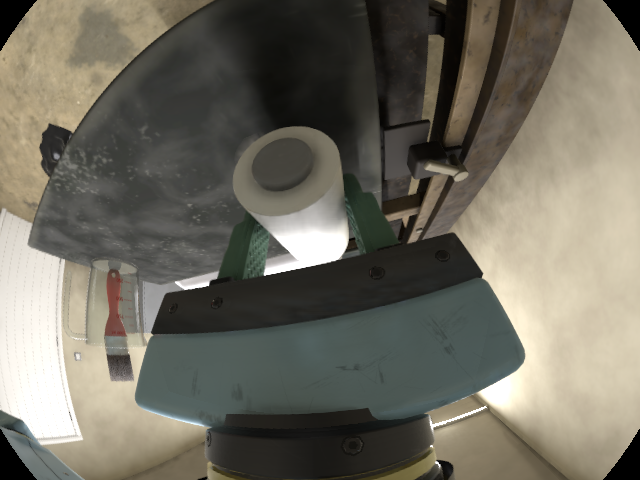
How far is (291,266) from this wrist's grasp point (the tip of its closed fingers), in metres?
0.344

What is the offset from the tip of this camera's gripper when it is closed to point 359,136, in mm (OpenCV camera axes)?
(41, -50, 7)

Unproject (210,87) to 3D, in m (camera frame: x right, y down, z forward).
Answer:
(-0.061, -0.085, 0.094)

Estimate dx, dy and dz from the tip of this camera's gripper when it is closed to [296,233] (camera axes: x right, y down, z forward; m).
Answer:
(0.000, 0.026, -0.041)

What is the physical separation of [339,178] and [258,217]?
40 millimetres

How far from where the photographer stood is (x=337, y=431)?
29 mm

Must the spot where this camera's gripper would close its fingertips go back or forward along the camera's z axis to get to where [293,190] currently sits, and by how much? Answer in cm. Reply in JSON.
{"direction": "back", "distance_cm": 5.8}

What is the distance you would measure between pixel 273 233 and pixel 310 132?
5.5 centimetres

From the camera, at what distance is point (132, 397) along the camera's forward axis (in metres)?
1.470

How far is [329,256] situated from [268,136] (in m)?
0.093

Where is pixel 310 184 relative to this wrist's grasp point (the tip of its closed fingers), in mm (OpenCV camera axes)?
(7, 6, -58)

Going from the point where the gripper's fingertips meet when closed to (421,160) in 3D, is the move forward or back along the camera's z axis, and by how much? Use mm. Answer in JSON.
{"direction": "forward", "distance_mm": 40}

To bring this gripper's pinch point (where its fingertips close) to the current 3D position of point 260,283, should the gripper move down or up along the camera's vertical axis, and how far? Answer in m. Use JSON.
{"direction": "down", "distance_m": 0.043}

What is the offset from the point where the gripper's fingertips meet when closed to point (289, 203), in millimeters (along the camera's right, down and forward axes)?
(-1, 14, -60)

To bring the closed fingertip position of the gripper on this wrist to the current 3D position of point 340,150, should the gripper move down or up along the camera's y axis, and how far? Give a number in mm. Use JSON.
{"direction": "up", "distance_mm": 43}

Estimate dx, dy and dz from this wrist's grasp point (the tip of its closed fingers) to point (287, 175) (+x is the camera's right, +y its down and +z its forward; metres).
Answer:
(-0.002, 0.002, -0.060)

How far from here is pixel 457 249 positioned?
59mm

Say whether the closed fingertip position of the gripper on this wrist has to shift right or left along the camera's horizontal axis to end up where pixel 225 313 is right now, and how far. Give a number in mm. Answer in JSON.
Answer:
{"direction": "left", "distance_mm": 17}

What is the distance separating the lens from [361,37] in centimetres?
8.1

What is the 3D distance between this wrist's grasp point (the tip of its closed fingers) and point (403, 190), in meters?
0.488
